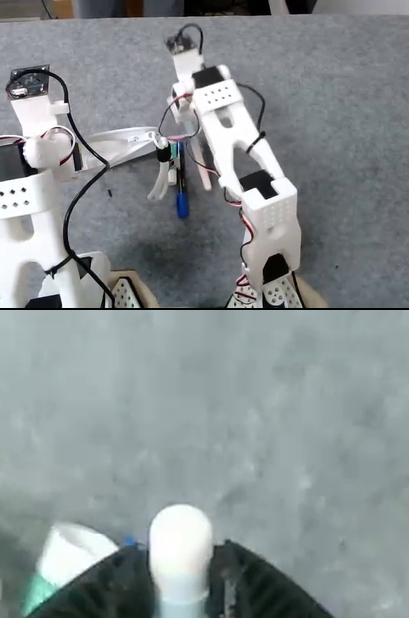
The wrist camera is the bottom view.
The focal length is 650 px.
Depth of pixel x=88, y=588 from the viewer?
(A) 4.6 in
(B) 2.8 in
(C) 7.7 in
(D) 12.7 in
(A)
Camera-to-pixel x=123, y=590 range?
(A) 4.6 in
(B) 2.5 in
(A)
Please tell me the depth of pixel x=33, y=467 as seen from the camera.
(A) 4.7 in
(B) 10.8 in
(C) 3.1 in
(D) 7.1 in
(D)
